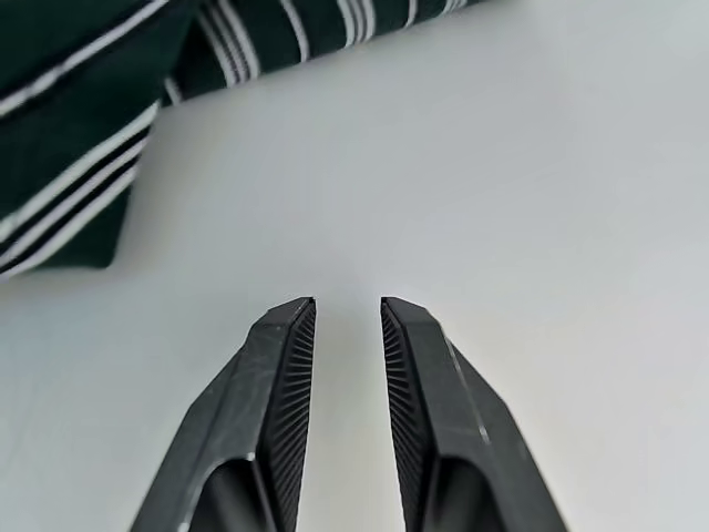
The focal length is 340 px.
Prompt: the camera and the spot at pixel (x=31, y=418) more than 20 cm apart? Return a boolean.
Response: false

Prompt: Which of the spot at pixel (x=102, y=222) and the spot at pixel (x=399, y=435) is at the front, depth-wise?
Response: the spot at pixel (x=399, y=435)

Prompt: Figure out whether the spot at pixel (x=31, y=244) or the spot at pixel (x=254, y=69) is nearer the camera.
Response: the spot at pixel (x=31, y=244)

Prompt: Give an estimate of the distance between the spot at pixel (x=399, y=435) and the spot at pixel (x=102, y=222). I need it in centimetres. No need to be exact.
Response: 11 cm

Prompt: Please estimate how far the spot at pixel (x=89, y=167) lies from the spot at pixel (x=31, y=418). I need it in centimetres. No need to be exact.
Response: 8 cm

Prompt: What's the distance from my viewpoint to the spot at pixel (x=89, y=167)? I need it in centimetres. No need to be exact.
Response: 9 cm

